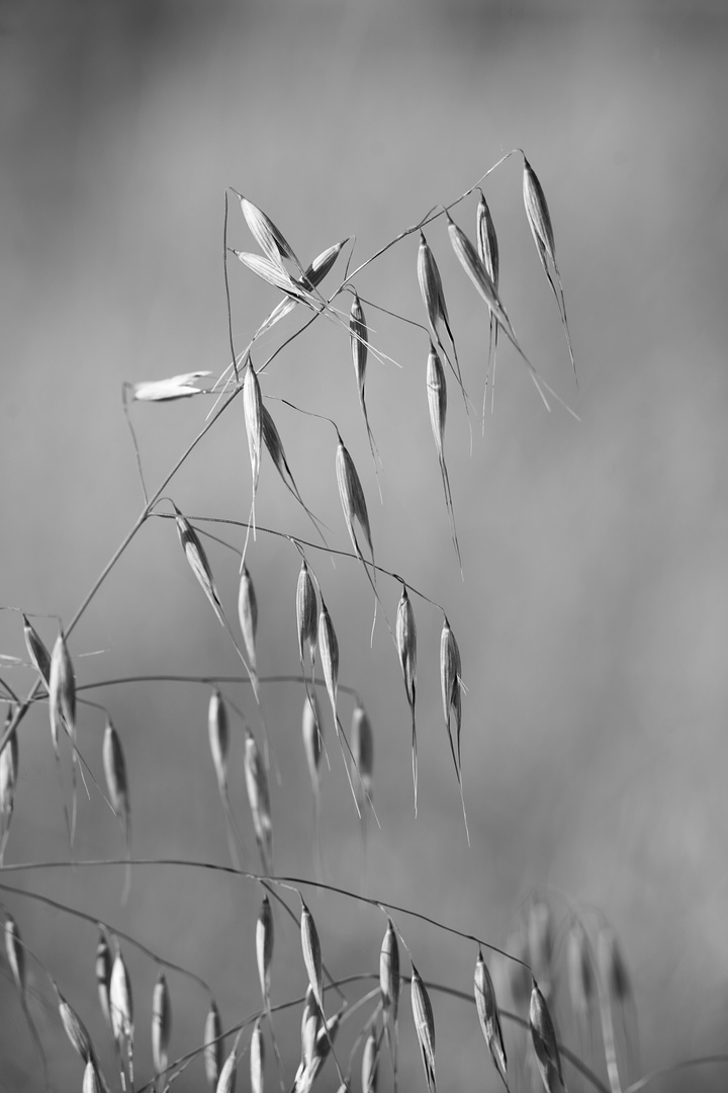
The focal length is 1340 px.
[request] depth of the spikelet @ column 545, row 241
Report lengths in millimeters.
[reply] That's 245 mm.
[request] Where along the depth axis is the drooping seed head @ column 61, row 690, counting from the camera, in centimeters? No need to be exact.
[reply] 23 cm, roughly.
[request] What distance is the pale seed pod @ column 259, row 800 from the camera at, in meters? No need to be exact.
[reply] The depth is 0.29 m.
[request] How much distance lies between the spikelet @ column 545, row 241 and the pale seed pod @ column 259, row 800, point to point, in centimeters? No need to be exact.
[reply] It's about 13 cm.
